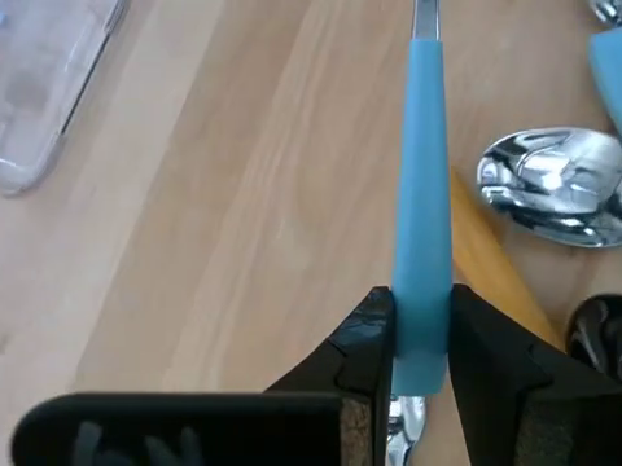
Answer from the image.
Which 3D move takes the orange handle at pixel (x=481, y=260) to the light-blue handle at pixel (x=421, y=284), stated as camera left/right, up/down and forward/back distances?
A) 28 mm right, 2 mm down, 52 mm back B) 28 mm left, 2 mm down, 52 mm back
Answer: B
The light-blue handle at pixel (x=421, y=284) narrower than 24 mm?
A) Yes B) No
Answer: A
